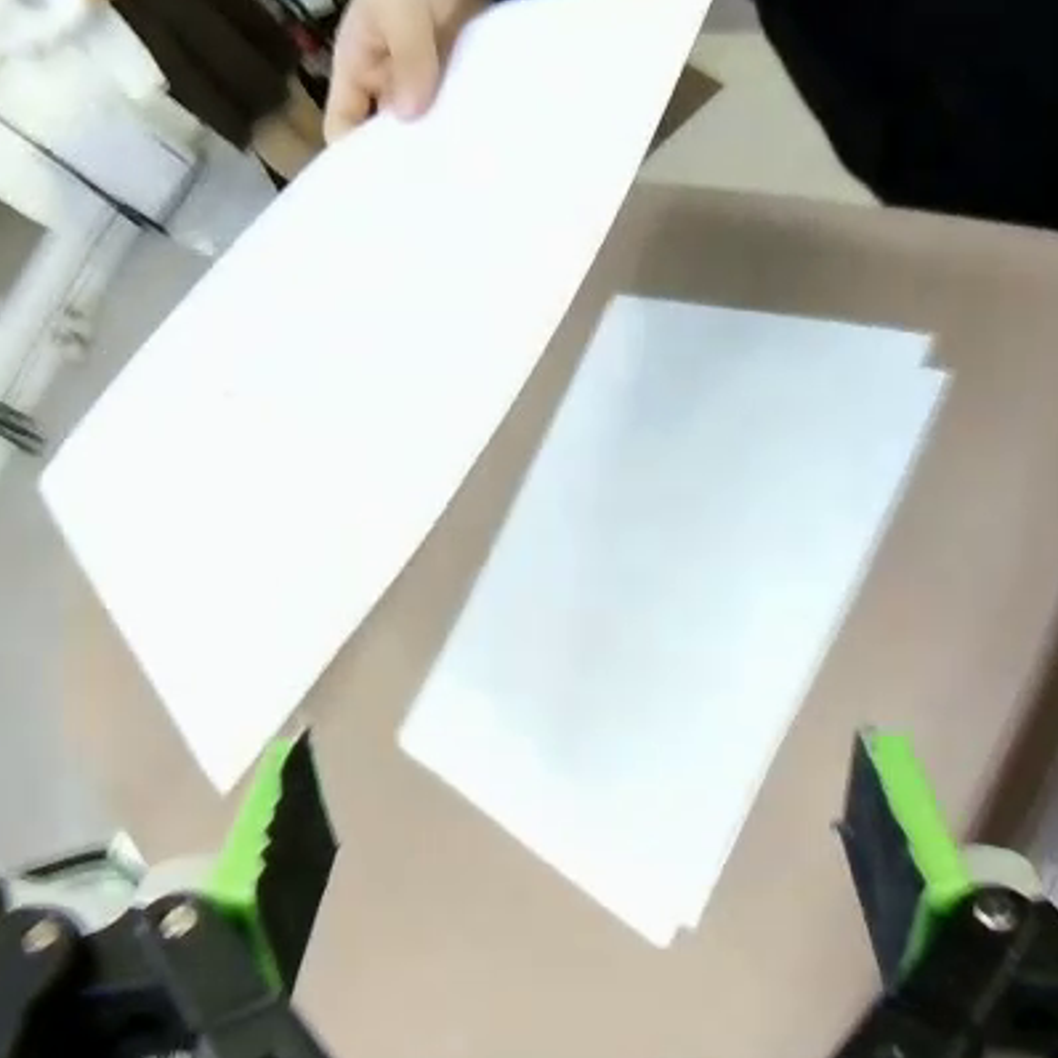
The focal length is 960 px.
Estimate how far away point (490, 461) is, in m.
0.590
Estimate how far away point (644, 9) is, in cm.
35.3
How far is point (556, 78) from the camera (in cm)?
36.7
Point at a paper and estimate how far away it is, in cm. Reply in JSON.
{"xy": [618, 684], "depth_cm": 46.7}
